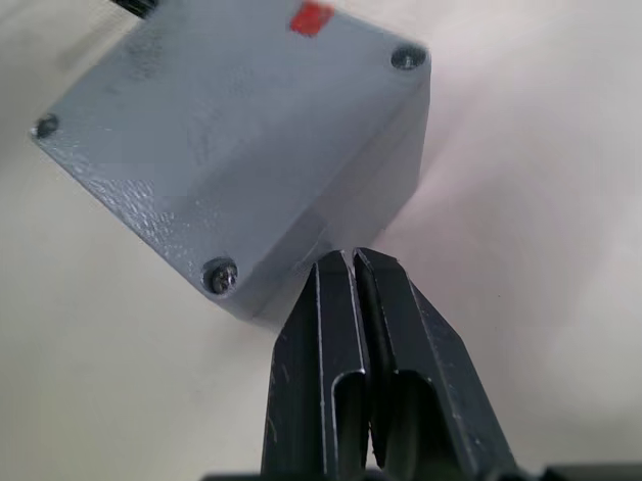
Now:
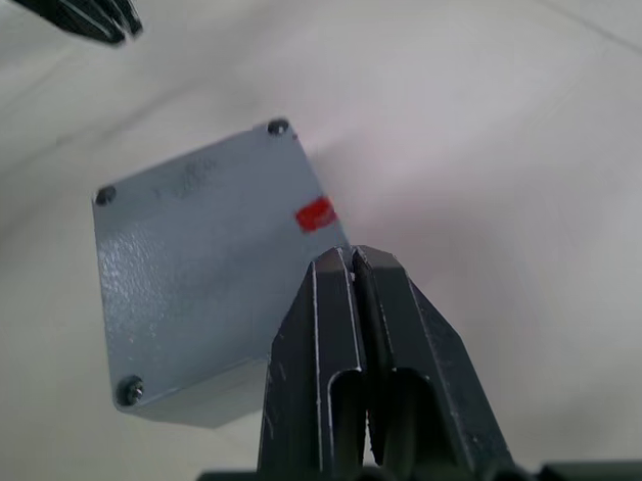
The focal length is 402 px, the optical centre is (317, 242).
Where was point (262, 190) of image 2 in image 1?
[253, 28]
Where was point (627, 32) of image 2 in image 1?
out of view
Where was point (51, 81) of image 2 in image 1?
out of view
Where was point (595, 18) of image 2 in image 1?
out of view
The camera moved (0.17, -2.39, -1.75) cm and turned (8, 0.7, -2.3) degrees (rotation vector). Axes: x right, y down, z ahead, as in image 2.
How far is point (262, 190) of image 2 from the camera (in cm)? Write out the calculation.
Same point in image 1: (253, 28)
Lens distortion: small
With the camera's turn undone = (253, 28) rotated by (-8, -0.7, 2.3) degrees = (259, 93)
Disparity in y = 93 − 190 = -97 px
Pixels from centre = 93 − 242 = -149 px
Depth = (focal length × move down − pixels from centre × move ahead) ÷ disparity = (402 × (-2.39) − (-149) × (-1.75)) ÷ (-97) = (-960.78 − 260.75) ÷ (-97) = -1221.53 ÷ (-97) = 12.6 cm
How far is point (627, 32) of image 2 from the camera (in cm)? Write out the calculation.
Same point in image 1: out of view, so can't triangulate
Depth ≈ 19.9 cm
